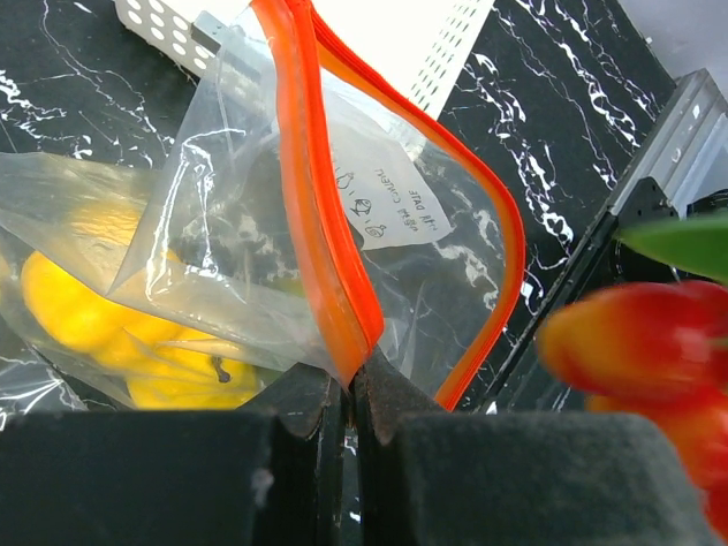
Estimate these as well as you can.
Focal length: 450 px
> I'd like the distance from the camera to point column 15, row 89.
Looks like 26.1 cm.
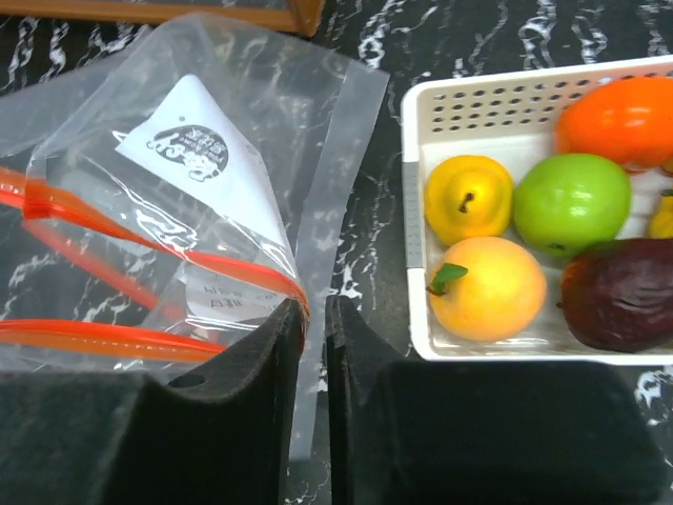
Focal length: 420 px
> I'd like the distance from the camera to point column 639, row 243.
Looks like 25.8 cm.
